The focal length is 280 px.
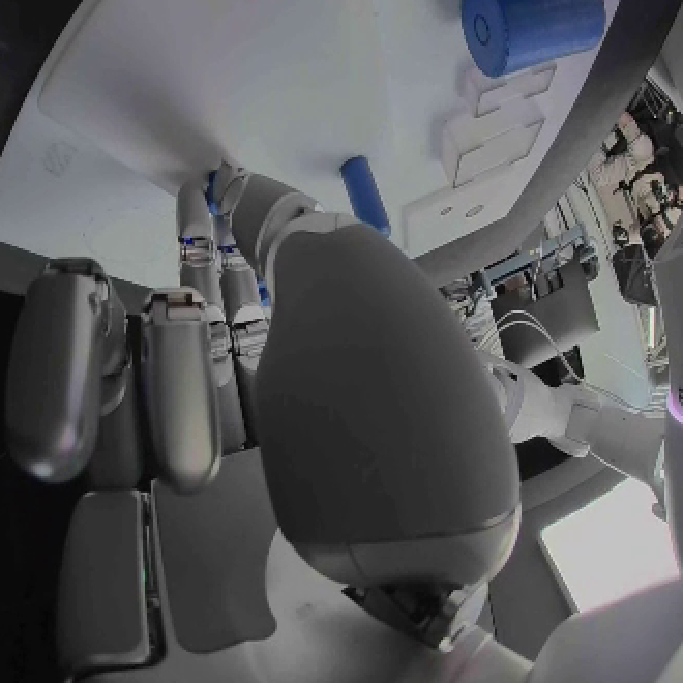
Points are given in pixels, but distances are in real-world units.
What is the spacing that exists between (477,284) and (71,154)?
1.568 m

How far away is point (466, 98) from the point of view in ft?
0.422

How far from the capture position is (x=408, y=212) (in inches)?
9.39

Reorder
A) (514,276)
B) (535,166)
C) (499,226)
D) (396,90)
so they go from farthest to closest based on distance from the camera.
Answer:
(514,276), (499,226), (535,166), (396,90)

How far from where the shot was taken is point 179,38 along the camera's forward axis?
53 millimetres

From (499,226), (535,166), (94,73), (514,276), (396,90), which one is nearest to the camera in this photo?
(94,73)

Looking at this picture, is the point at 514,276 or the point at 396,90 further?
the point at 514,276

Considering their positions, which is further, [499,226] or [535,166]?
[499,226]

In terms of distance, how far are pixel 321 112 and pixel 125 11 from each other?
0.088 meters

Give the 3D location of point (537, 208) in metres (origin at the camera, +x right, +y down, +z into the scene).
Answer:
(0.344, -0.163, 0.397)

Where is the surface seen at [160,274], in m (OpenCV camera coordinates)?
(-0.155, -0.042, 0.202)

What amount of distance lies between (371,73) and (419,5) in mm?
32

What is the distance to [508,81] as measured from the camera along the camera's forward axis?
11.1 centimetres

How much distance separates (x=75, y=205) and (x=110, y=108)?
0.269 feet

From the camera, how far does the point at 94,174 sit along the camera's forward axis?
3.63 inches

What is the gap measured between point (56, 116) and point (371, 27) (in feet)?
0.401

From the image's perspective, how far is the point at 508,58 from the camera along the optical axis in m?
0.073

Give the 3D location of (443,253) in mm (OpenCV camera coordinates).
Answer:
(174, -112, 444)

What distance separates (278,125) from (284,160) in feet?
0.071

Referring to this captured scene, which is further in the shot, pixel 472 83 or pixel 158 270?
pixel 158 270

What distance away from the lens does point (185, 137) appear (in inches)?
3.44

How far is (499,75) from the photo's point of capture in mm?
80

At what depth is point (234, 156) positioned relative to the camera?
0.108 m
